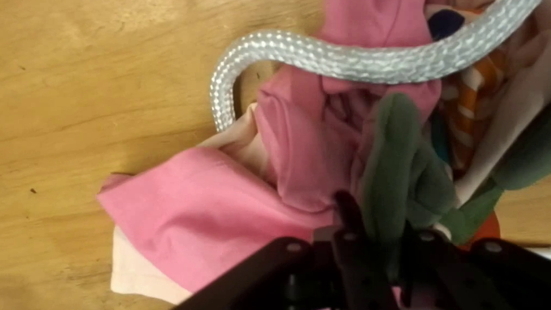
The distance from the camera to pixel column 390, row 188 is 136 mm.
Along the camera's viewing axis, pixel column 13, row 153 is 299 mm out.
The camera is separated from pixel column 175, row 89 by 257 mm.
The 3D distance between pixel column 177, row 248 and pixel column 175, row 89 comes to 99 mm.
Pixel column 168, row 250 sits deeper in the scene than pixel column 479, row 130, by 67 mm.
Pixel column 171, row 232 appears at a camera distance of 236 mm.
Looking through the camera, pixel column 177, row 248 is about 237 mm away.
